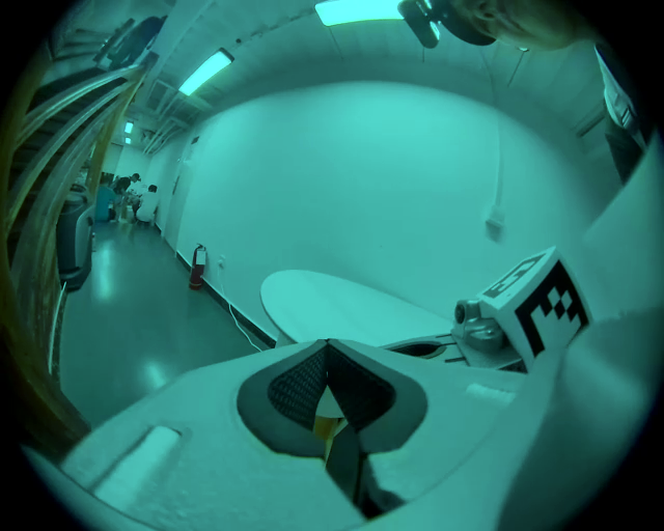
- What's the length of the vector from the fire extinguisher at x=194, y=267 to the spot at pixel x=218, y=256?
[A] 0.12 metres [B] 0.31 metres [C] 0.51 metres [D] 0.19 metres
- B
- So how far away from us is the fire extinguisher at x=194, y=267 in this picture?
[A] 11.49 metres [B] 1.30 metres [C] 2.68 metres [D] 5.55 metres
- B
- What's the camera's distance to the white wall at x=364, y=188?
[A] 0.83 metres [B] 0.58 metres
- A
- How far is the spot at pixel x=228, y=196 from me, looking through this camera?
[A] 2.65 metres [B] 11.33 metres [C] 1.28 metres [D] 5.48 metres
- C
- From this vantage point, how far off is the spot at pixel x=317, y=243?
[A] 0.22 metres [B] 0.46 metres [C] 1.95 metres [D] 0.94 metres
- D
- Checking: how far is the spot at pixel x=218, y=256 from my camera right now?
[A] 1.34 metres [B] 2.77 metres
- A
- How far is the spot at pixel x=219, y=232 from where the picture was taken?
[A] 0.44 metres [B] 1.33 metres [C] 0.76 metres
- B
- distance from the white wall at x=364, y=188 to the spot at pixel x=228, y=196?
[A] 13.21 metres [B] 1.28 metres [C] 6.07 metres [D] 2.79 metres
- B
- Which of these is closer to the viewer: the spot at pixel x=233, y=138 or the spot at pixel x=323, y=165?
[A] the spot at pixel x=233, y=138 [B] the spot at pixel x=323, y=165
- B
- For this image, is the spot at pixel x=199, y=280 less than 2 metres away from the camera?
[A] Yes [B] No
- A
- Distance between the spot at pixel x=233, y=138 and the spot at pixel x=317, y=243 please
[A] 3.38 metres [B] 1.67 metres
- B
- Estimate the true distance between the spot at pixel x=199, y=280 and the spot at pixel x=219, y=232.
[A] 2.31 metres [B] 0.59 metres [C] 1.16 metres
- B
